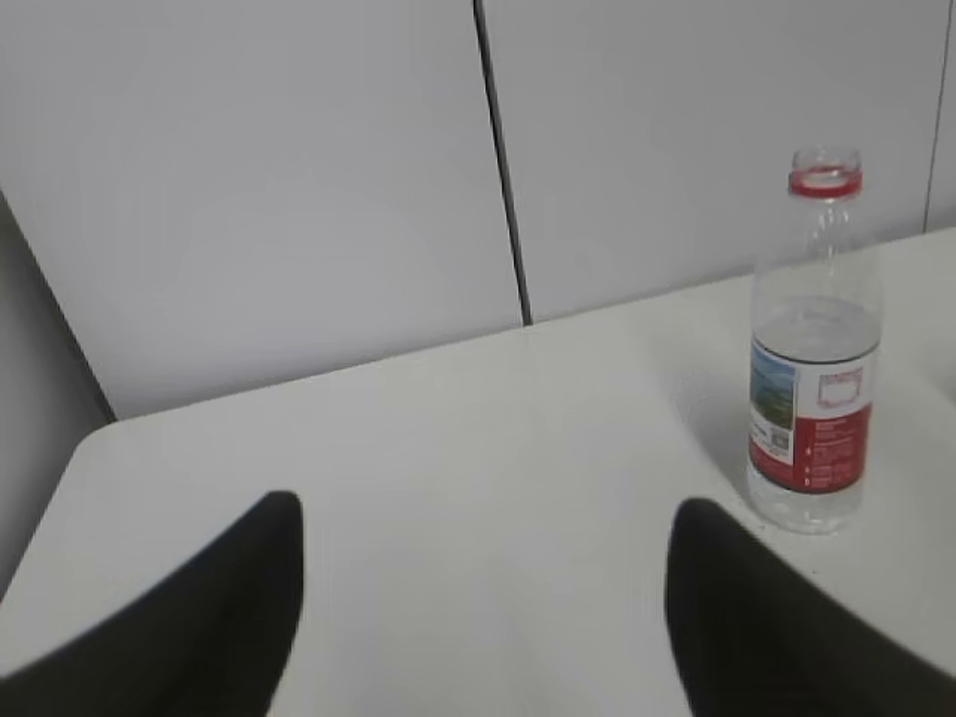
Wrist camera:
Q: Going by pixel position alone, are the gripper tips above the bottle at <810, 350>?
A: No.
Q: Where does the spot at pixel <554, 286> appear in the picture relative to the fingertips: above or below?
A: Above.
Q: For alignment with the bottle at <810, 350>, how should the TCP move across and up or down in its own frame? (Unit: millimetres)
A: 157 millimetres right, 63 millimetres down.
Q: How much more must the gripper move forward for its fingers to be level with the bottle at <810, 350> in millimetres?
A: 231 millimetres.
